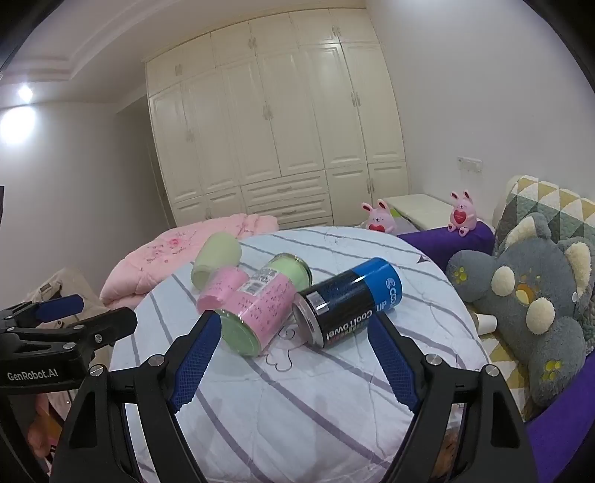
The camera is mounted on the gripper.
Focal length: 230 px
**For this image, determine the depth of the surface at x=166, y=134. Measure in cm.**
181.9 centimetres.

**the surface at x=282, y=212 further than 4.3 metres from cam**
No.

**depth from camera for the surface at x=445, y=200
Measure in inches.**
53.9 inches.

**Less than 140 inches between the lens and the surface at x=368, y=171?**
Yes.

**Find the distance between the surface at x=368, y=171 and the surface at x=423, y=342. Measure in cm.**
202.8 centimetres.

